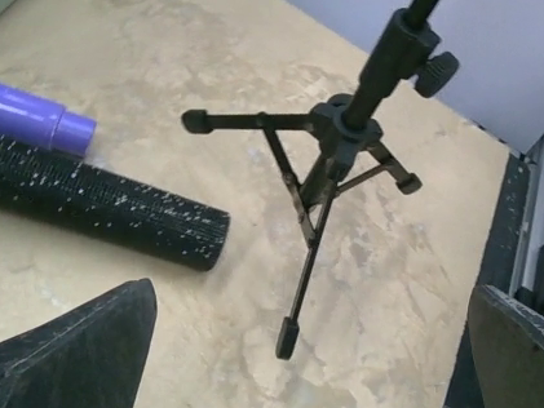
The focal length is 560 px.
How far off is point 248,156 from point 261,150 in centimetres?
1.5

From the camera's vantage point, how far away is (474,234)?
0.479 metres

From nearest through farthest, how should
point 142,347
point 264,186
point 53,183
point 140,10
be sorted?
point 142,347
point 53,183
point 264,186
point 140,10

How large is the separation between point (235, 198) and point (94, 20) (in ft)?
0.678

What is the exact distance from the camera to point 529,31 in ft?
1.895

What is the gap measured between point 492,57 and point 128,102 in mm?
410

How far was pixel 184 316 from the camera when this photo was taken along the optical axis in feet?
1.095

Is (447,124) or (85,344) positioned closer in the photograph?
(85,344)

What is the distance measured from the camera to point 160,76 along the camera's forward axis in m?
0.466

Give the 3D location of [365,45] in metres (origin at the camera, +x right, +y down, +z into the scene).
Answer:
(0.115, -0.194, 0.673)

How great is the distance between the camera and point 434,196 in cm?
49.4

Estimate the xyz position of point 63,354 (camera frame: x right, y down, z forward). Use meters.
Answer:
(-0.036, 0.027, 0.103)

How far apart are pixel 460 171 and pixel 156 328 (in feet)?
1.133

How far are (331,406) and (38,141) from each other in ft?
0.784

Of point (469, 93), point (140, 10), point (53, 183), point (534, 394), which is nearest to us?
point (534, 394)

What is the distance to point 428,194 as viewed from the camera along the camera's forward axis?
492mm

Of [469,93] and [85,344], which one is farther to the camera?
[469,93]

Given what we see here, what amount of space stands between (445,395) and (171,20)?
39.7 cm

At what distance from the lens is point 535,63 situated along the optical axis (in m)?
0.592

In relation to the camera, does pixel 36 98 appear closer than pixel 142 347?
No

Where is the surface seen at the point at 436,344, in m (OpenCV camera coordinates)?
(0.116, 0.099, 0.384)

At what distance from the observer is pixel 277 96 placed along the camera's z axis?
1.659 feet

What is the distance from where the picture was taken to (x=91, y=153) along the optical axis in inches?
15.33
